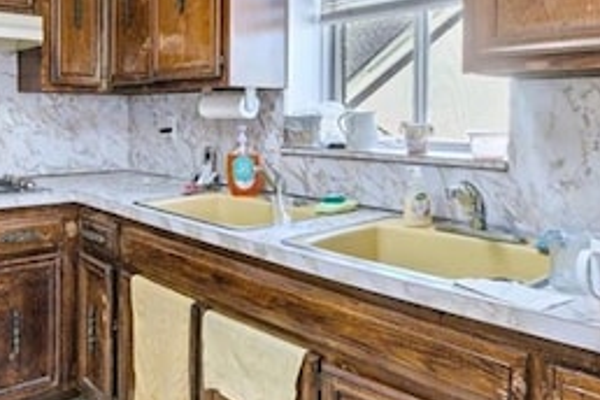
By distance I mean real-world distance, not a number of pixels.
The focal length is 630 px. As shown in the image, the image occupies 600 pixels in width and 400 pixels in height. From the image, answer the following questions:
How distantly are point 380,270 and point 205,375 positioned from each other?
2.57 feet

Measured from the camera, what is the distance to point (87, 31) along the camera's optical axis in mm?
2940

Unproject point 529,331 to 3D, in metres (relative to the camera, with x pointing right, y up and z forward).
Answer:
(0.41, -0.23, 1.30)

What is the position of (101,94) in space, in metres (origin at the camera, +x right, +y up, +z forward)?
(-1.08, 0.57, 3.20)

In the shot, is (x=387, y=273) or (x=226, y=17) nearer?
(x=387, y=273)

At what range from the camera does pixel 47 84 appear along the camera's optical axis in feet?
9.28

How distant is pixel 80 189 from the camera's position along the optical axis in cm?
267

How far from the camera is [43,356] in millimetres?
2628

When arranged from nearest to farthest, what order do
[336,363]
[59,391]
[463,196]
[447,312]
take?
[447,312] < [336,363] < [463,196] < [59,391]

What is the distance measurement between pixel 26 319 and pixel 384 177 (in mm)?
1559

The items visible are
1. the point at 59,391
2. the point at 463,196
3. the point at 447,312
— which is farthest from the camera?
the point at 59,391

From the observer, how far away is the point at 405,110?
2.40 m

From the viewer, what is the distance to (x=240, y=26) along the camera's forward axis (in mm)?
2394

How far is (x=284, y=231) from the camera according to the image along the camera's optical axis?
1.92 metres

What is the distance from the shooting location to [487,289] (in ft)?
4.62

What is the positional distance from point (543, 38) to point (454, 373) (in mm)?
782

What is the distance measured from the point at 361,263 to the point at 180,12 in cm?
150

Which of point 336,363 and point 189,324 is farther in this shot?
point 189,324

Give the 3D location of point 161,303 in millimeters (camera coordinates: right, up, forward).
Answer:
(-490, -345, 2186)

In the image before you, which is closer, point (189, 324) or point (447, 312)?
point (447, 312)

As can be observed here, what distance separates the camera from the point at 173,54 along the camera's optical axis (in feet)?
8.56

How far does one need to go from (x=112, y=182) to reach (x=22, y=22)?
889 millimetres

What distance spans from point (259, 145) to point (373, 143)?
1.82 ft
